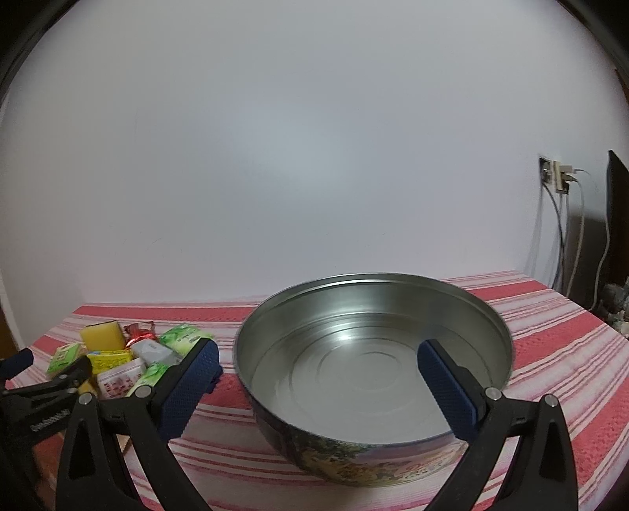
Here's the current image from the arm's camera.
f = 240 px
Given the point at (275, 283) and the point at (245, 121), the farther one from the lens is the point at (275, 283).
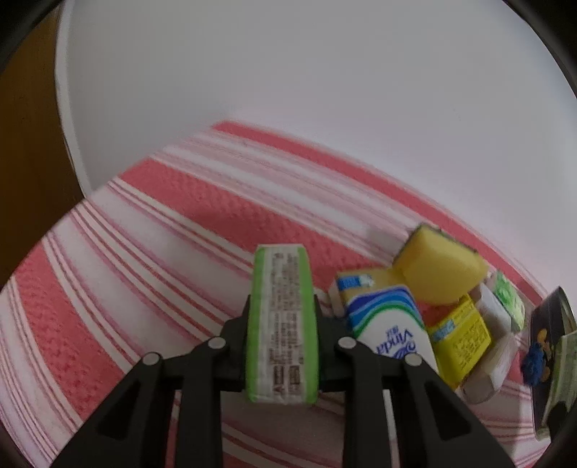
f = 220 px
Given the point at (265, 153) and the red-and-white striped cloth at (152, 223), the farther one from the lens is the point at (265, 153).
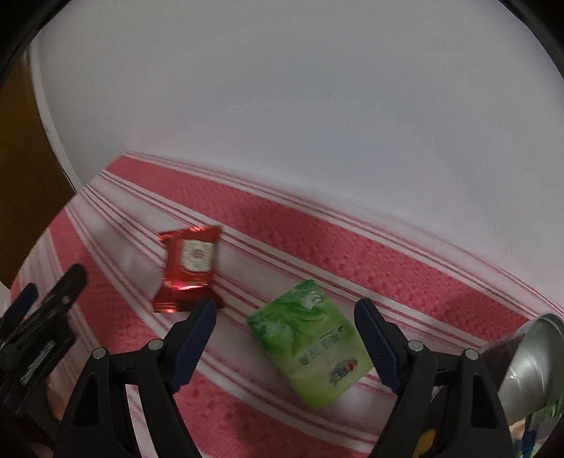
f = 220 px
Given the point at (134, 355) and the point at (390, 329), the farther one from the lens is the point at (390, 329).
